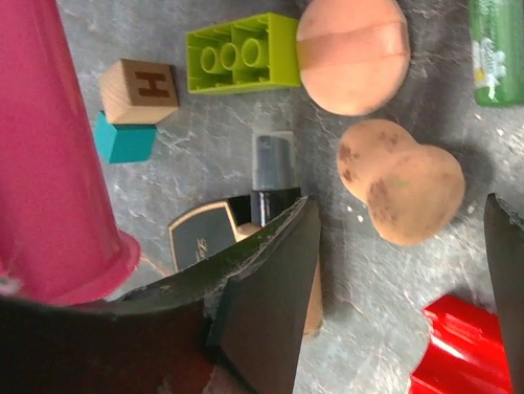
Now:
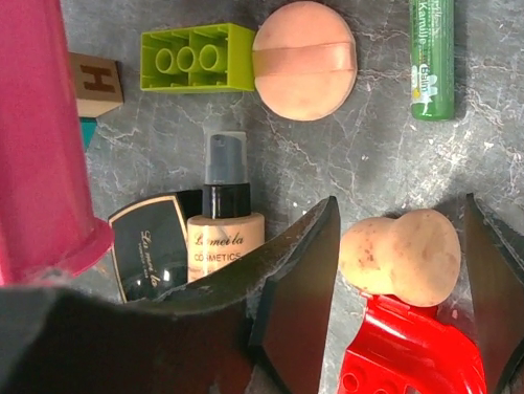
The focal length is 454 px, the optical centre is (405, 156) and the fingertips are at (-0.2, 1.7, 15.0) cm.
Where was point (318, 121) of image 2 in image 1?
[370, 115]
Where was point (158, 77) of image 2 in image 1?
[204, 77]
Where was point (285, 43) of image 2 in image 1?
[328, 29]
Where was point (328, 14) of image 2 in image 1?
out of view
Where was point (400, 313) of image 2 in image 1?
[468, 337]
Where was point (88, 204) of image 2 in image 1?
[112, 221]
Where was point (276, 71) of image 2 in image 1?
[321, 62]
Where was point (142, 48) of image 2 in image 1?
[188, 49]
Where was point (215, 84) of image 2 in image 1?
[258, 81]
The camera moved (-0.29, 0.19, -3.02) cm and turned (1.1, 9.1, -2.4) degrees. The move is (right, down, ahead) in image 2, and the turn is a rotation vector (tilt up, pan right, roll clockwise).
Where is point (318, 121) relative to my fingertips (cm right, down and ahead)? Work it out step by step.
Same point in image 1: (370, 115)
Lens distortion: small
Without the rotation = (370, 115) rotated by (-1.1, -9.1, 2.4) degrees = (298, 120)
Disparity in x = 298 - 318 = -20 px
Pixels from centre = 298 - 405 = -107 px
Depth = (focal length × move right - pixels from centre × move ahead) / disparity = (454 × (-0.29) - (-107) × (-3.02)) / (-20) = (-131.66 - 323.14) / (-20) = -454.8 / (-20) = 22.7 cm
Right of the camera = (x - centre x) × depth / focal length = (318 - 405) × 22.7 / 454 = -4.3 cm
Down from the camera = (y - centre y) × depth / focal length = (121 - 156) × 22.7 / 454 = -1.8 cm
From the fingertips = (right, down, depth) - fingertips = (-4.3, -1.8, 22.7) - (-0.2, 1.7, 15.0) = (-4.1, -3.5, 7.7) cm
Is that point where the fingertips would close? no
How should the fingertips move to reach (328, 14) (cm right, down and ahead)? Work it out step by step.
Same point in image 1: out of view, so can't triangulate
Depth by eye ≈ 21.5 cm
Right of the camera = (x - centre x) × depth / focal length = (328 - 405) × 21.5 / 454 = -3.6 cm
Down from the camera = (y - centre y) × depth / focal length = (14 - 156) × 21.5 / 454 = -6.7 cm
From the fingertips = (right, down, depth) - fingertips = (-3.6, -6.7, 21.5) - (-0.2, 1.7, 15.0) = (-3.4, -8.4, 6.5) cm
Is that point where the fingertips would close? no
